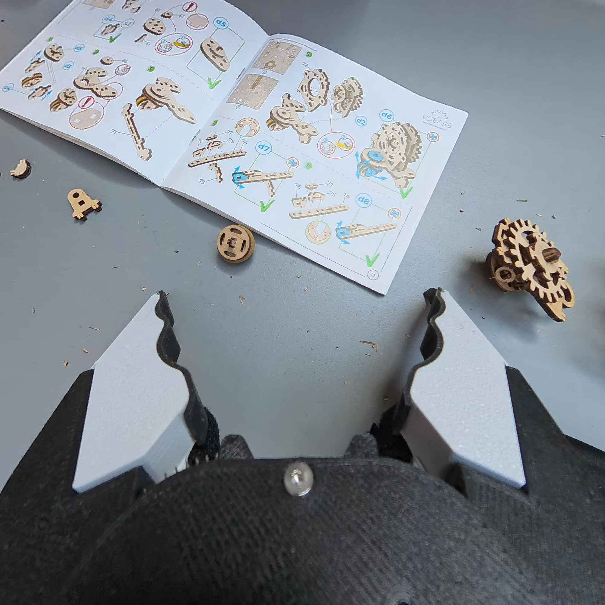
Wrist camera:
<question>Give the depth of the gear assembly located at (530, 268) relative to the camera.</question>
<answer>Estimated at 11.9 centimetres.</answer>
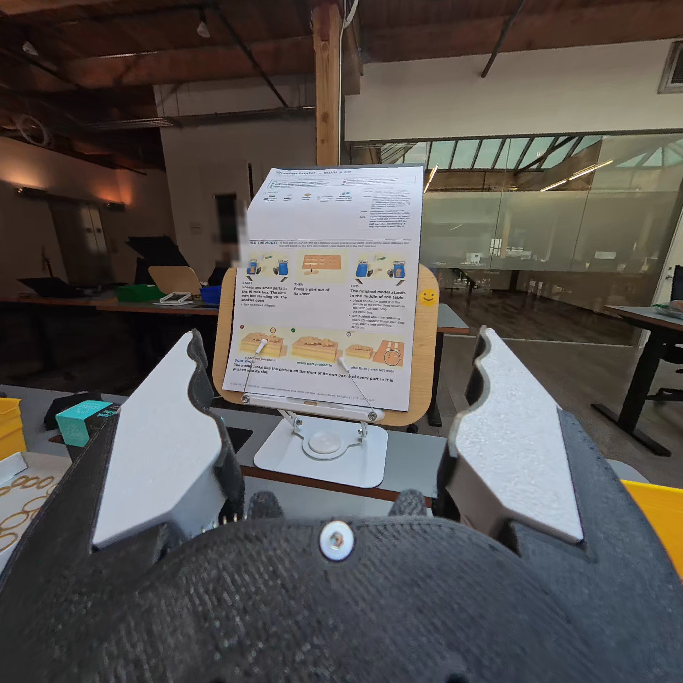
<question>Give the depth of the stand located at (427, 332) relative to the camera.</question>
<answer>Estimated at 40.0 centimetres.</answer>
